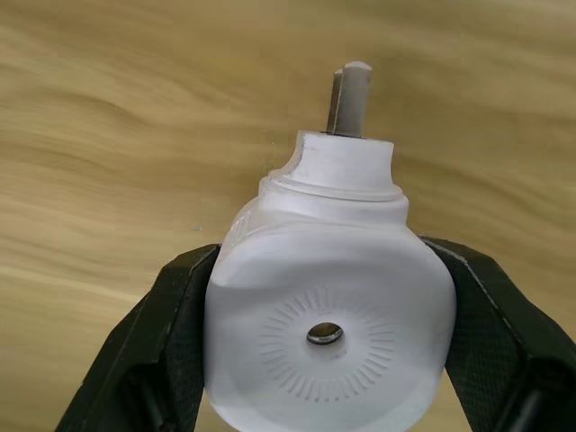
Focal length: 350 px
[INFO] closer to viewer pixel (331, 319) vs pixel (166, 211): pixel (331, 319)
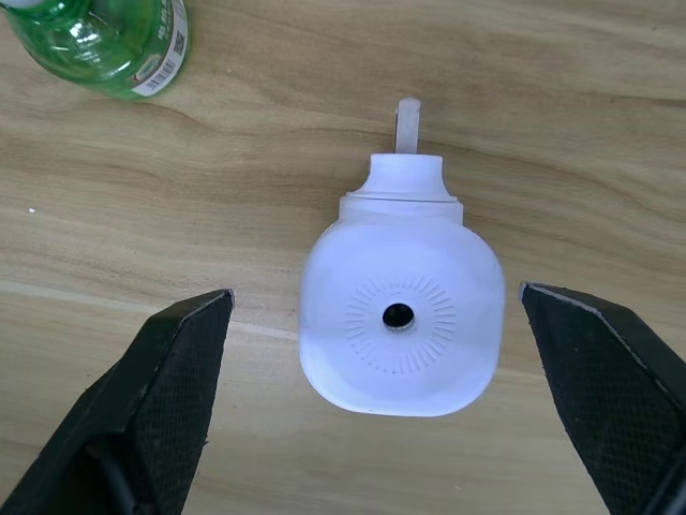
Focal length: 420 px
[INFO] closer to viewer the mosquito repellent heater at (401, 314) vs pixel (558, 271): the mosquito repellent heater at (401, 314)
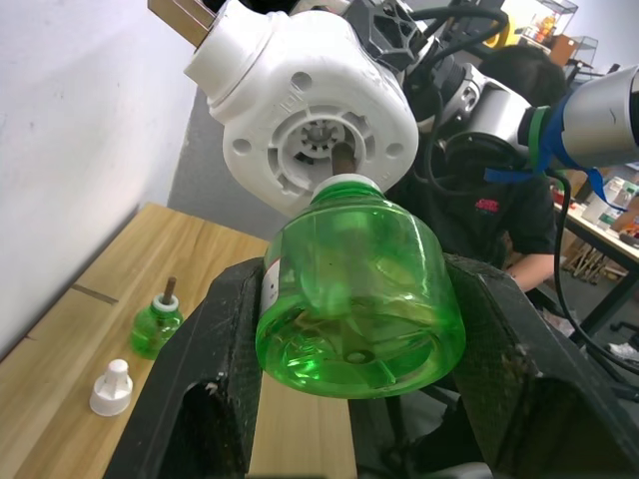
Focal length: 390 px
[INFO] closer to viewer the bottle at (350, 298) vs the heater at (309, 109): the bottle
